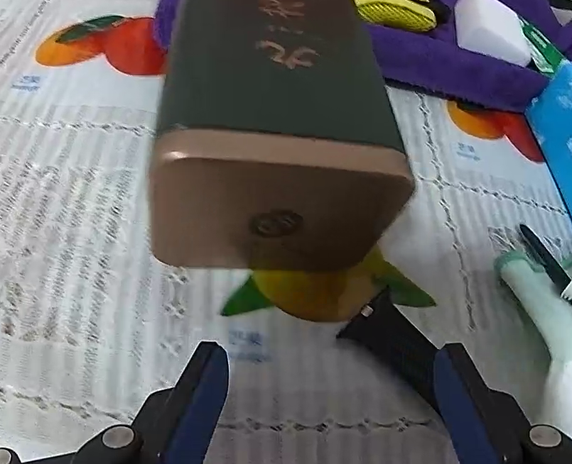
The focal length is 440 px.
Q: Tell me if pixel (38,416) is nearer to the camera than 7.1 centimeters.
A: nope
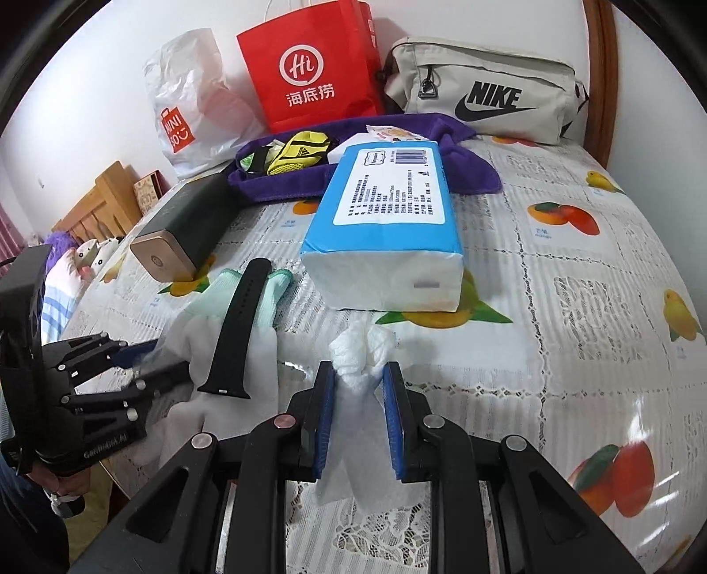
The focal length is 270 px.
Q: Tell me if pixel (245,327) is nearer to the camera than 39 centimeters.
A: yep
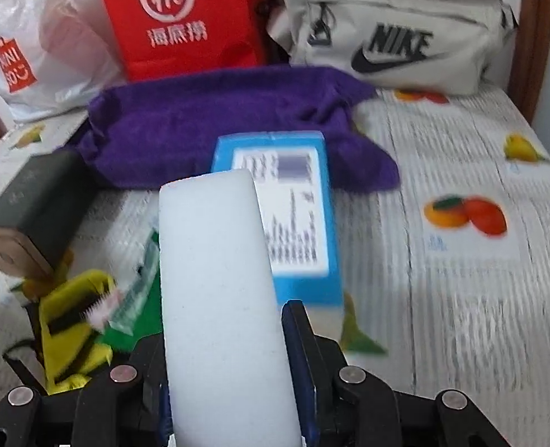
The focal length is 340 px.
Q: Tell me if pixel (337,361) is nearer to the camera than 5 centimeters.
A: nope
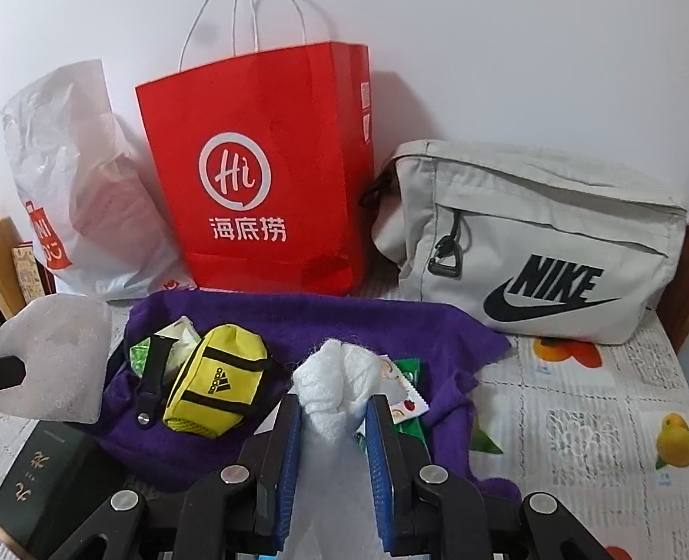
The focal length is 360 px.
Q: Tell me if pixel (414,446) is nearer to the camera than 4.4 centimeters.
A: nope
